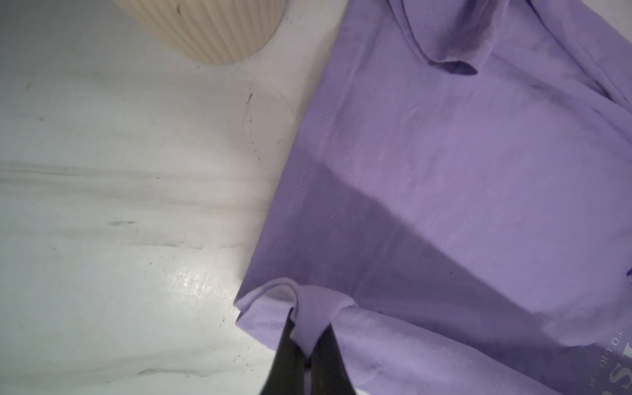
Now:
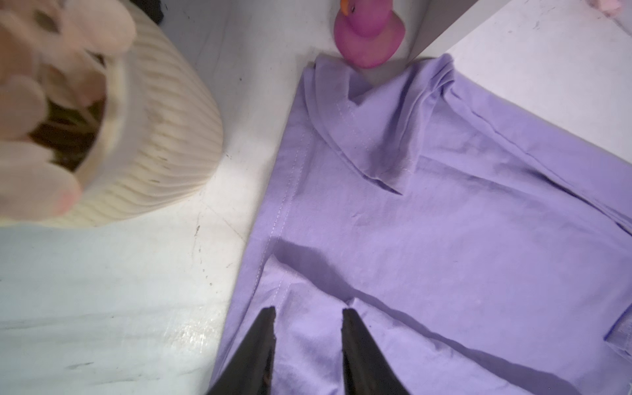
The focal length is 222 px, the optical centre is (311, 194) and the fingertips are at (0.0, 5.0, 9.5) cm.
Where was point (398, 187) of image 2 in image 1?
[474, 62]
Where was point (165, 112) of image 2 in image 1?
out of view
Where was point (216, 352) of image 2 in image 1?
[260, 230]
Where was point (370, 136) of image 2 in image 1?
[444, 14]
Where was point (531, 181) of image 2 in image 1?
[594, 97]
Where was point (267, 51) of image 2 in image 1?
out of view
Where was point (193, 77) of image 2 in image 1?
out of view
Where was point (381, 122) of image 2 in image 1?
[457, 2]
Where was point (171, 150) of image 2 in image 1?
out of view
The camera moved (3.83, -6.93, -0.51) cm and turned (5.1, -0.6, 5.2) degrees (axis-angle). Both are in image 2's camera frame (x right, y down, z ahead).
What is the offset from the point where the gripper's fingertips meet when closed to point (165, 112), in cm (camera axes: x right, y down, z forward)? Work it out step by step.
Same point in image 1: out of view, so can't triangulate
Depth ≈ 9.1 cm
Right of the camera ≈ -6.0 cm
Down from the camera ≈ -3.1 cm
From the fingertips = (right, down, depth) − fingertips = (-6.0, -3.1, 9.1) − (0.0, 5.0, 9.5) = (-6.0, -8.1, -0.4) cm
Between the fingers? no
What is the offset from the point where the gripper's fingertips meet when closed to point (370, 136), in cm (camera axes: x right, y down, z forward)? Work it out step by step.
Same point in image 1: (444, 14)
Lens distortion: small
With the camera's turn undone = (444, 14) rotated by (-5.1, 0.6, -5.2) degrees = (423, 33)
Shift in y = 33 − 136 = -103 px
Pixels from centre = 33 − 194 = -161 px
Depth = (focal length × move down − pixels from centre × move ahead) ÷ shift = (222 × (-6.93) − (-161) × (-0.51)) ÷ (-103) = (-1538.46 − 82.11) ÷ (-103) = -1620.57 ÷ (-103) = 15.7 cm
Right of the camera ≈ 4.2 cm
Down from the camera ≈ -3.9 cm
From the fingertips = (right, down, depth) − fingertips = (4.2, -3.9, 15.7) − (0.0, 5.0, 9.5) = (4.2, -8.9, 6.2) cm
Between the fingers? no
